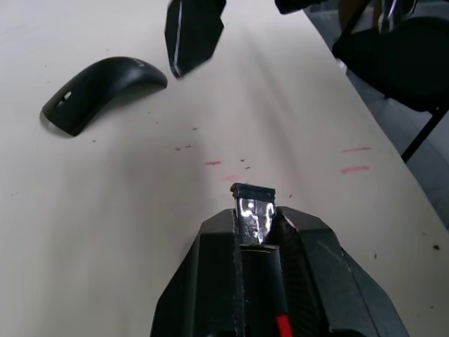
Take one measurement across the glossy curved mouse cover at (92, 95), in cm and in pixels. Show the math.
Physical size: about 10.4 cm
Edge pixels: (47, 120), (149, 64)
Apparent size = sqrt((149 - 47)^2 + (120 - 64)^2) = 116 px
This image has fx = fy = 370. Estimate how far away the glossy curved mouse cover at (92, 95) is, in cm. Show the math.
Depth = focal length * physical size / apparent size = 370 * 10.4 / 116 = 33.2 cm
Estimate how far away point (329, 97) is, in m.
0.32
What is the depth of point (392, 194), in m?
0.24
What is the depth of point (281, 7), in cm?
18.8
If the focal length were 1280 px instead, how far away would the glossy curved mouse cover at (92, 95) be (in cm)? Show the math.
Depth = focal length * physical size / apparent size = 1280 * 10.4 / 116 = 114.8 cm
